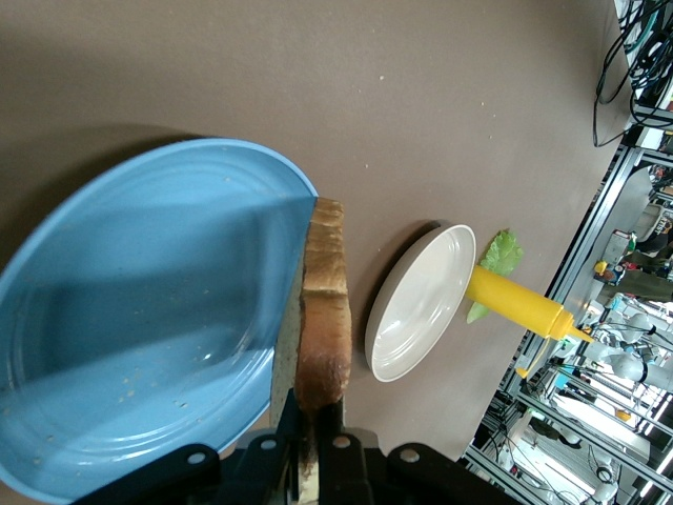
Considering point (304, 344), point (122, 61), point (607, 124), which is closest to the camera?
point (304, 344)

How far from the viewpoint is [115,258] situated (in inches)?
7.48

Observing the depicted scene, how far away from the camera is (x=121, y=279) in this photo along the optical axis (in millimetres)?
198

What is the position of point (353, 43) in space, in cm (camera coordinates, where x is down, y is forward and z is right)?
(-13.6, 25.8, 0.9)

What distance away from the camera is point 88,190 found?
160mm

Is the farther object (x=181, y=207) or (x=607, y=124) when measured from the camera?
(x=607, y=124)

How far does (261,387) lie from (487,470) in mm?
1647

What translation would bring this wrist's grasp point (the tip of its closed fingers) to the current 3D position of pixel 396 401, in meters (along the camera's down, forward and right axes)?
(0.162, 0.467, 0.099)

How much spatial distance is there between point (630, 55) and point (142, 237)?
998 millimetres

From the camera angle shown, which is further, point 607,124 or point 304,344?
point 607,124

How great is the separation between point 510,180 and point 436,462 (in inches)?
22.03

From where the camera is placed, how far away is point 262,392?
0.295 m

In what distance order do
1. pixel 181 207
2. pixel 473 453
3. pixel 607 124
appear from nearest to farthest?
pixel 181 207, pixel 607 124, pixel 473 453

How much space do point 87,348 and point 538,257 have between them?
3.284 feet

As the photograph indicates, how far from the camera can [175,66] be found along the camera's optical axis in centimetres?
18.5

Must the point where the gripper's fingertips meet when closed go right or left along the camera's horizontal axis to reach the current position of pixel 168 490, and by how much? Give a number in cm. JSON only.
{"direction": "left", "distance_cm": 3.1}

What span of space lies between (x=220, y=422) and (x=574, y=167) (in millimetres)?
891

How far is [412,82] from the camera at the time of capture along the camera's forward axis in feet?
1.047

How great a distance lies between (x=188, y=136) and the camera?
20.4 centimetres

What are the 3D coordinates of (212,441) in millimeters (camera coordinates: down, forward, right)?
(123, 270, -85)

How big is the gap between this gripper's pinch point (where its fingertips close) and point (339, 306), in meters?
0.050

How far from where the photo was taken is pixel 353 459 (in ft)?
0.355

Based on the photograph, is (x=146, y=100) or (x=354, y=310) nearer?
(x=146, y=100)

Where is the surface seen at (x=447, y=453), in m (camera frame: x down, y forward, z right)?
(0.584, 1.203, 0.319)

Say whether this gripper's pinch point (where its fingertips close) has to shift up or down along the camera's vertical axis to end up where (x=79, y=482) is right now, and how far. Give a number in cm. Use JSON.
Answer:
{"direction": "down", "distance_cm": 5.6}

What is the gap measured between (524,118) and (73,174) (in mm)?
519

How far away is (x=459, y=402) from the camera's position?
1002mm
